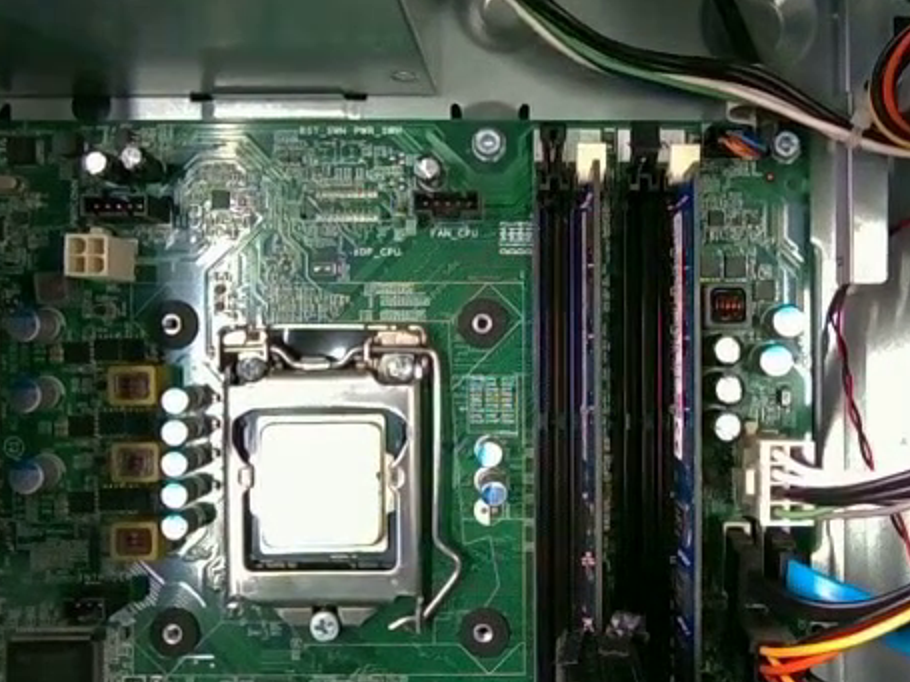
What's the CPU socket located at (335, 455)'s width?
About 2.0 inches
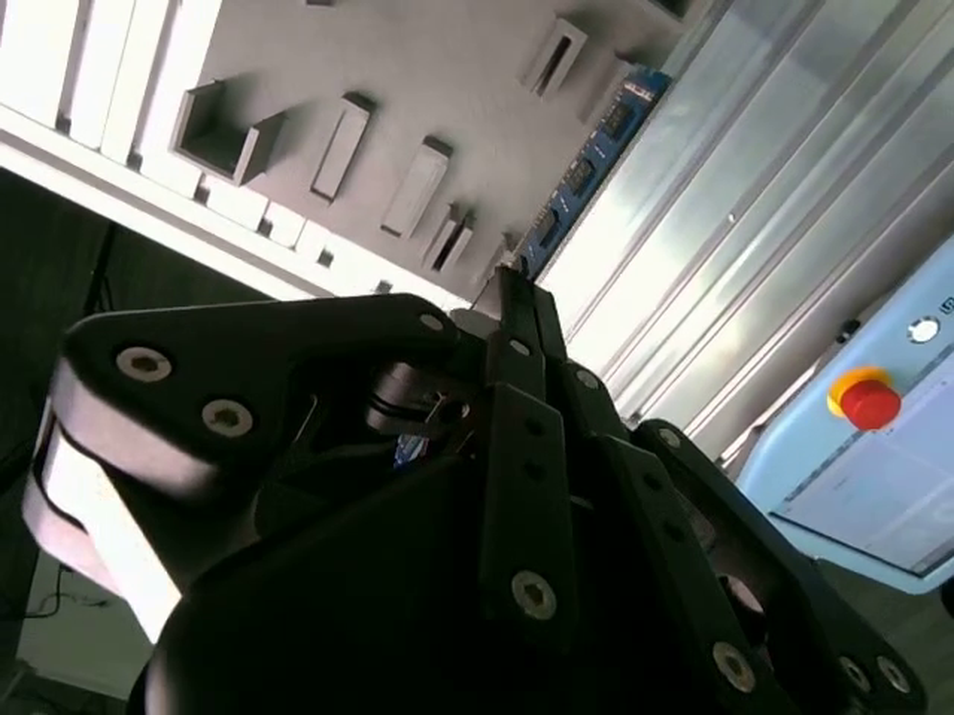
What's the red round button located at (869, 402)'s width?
About 1.1 inches
